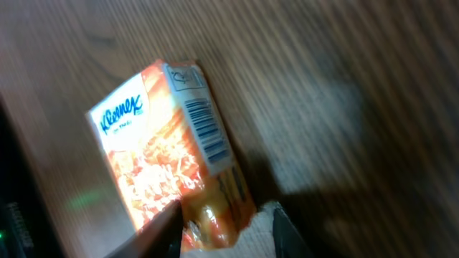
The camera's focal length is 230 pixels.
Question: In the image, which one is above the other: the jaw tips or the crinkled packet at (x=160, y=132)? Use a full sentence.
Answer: The crinkled packet at (x=160, y=132) appears above the jaw tips in the image.

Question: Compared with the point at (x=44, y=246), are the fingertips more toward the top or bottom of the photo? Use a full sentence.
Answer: The fingertips are nearer the top of the photo than the point at (x=44, y=246).

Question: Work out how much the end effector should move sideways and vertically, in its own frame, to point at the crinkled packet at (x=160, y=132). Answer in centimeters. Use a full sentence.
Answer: The alignment correction needed for the crinkled packet at (x=160, y=132) in the tool frame is 2.6 cm to the left and 3.2 cm up.

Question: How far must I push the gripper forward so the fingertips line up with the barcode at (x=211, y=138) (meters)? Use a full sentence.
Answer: The approach depth from the fingertips to the barcode at (x=211, y=138) is about 0.010 m.

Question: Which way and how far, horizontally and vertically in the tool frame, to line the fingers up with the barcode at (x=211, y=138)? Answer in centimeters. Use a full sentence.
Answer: The in-plane displacement from the gripper axis to the barcode at (x=211, y=138) amounts to 0.6 cm to the left and 2.9 cm up.

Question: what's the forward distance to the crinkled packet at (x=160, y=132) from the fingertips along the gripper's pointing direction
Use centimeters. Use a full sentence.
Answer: The remaining forward travel before the fingers are even with the crinkled packet at (x=160, y=132) is 1.0 cm.

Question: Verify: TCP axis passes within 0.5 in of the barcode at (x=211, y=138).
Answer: No

